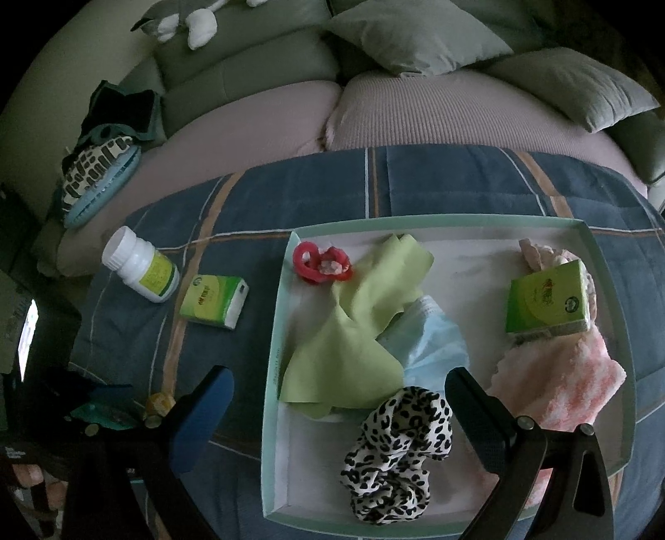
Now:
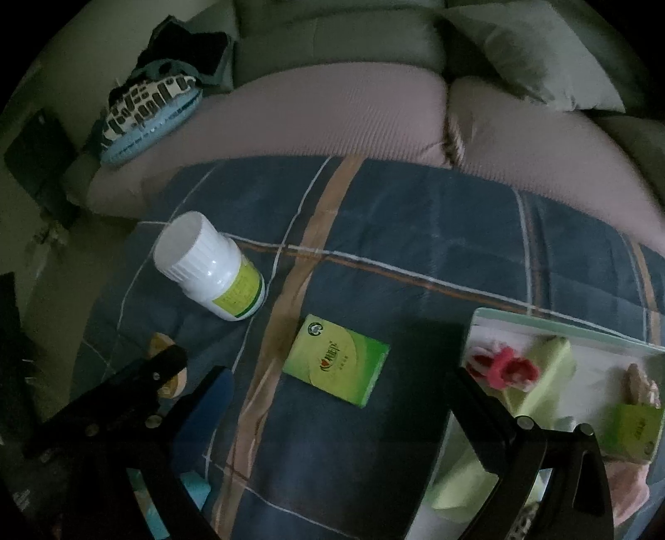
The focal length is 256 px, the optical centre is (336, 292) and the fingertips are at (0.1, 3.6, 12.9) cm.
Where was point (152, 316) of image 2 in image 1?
[112, 320]
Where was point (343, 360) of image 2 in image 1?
[211, 294]
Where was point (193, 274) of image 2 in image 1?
[124, 262]
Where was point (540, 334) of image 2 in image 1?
[374, 238]
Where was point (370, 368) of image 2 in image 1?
[229, 294]
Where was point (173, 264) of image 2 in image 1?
[110, 256]
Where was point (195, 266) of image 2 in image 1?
[123, 256]
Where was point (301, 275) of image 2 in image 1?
[197, 256]
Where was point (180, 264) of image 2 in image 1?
[114, 255]
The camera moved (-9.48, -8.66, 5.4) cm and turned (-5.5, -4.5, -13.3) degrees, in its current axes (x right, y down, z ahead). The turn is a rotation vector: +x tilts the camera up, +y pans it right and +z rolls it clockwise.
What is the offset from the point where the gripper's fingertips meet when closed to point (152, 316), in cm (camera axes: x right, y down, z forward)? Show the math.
Same point in image 1: (112, 320)
Lens distortion: too large to triangulate
Depth by eye: about 23.3 cm
Right of the camera: about -20.8 cm
Down from the camera: about 2.7 cm
Offset = (right, down, depth) - fingertips = (-20.8, 2.7, 23.3) - (0.1, 3.6, 12.9) = (-20.9, -0.9, 10.4) cm
Between the fingers? no
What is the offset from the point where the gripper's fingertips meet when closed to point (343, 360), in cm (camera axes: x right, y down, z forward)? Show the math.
Same point in image 1: (211, 294)
Lens distortion: small
Corrected for the turn = (211, 294) rotated by (5.5, 4.5, 13.3) degrees = (239, 244)
Parallax in y = 244 - 360 = -116 px
Pixels from centre = 244 - 292 = -48 px
Depth = (focal length * move down - pixels from centre * move ahead) / parallax = (256 * (-8.66) - (-48) * 5.4) / (-116) = (-2216.96 - (-259.2)) / (-116) = -1957.76 / (-116) = 16.9 cm
Right of the camera = (x - centre x) * depth / focal length = (343 - 336) * 16.9 / 256 = 0.5 cm
Down from the camera = (y - centre y) * depth / focal length = (360 - 292) * 16.9 / 256 = 4.5 cm
Offset = (right, down, depth) - fingertips = (0.5, 4.5, 16.9) - (0.1, 3.6, 12.9) = (0.4, 0.9, 4.0) cm
Between the fingers? no
